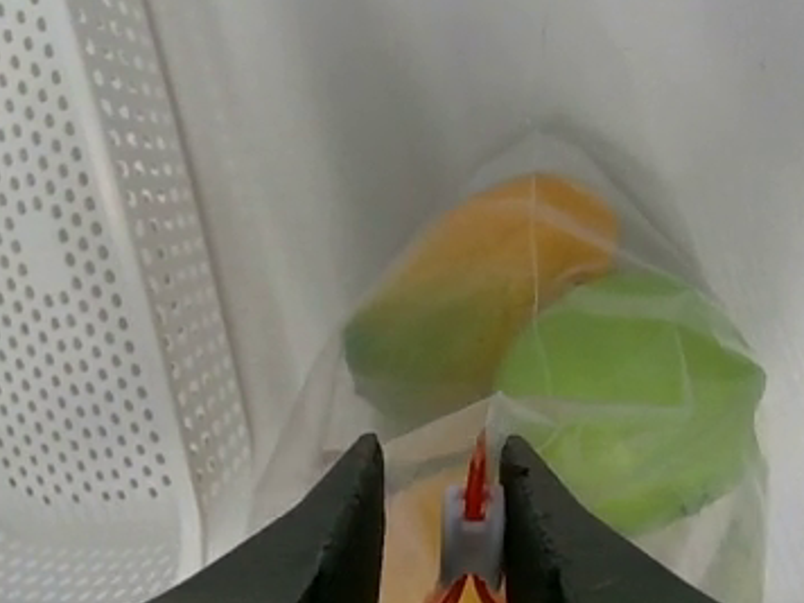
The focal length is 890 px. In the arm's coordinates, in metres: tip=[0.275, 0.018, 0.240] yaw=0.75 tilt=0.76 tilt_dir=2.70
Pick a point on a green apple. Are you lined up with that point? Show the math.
Green apple: pixel (628, 385)
Where the gripper would land if lowered vertically: (593, 367)
Offset right in the picture ≈ 0.012 m
Offset up in the picture ≈ -0.005 m
Picture right, in the arm's axes = (cos(yaw), sin(yaw)) = (cos(0.75), sin(0.75)) = (0.732, 0.682)
Picture up, in the arm's axes = (-sin(yaw), cos(yaw)) = (-0.682, 0.732)
Move = offset right * picture right + offset up * picture up = 0.012 * (0.732, 0.682) + (-0.005) * (-0.682, 0.732) = (0.012, 0.005) m
Target = tip + move = (0.275, 0.018) + (0.012, 0.005) = (0.287, 0.023) m
Distance to move = sqrt(0.012^2 + 0.005^2) = 0.013 m
Lined up (within 0.02 m)? 0.013 < 0.02, so yes
